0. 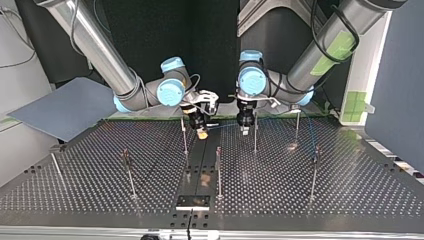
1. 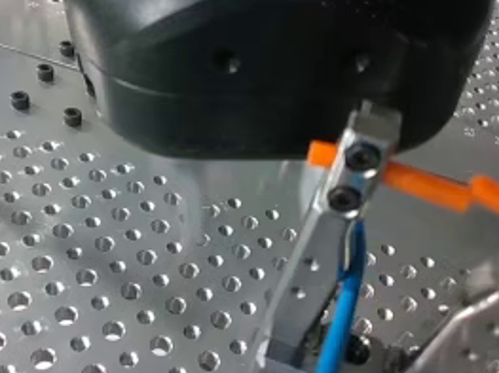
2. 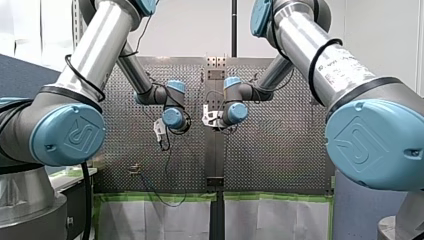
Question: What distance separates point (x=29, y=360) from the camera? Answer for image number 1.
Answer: 8.2 in

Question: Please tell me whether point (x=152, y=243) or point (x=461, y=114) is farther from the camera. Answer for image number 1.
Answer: point (x=461, y=114)

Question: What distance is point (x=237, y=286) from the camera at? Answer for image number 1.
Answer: 10.2 in

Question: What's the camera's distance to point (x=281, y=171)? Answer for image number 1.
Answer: 12.7 in

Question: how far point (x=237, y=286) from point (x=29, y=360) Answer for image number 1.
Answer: 3.7 in

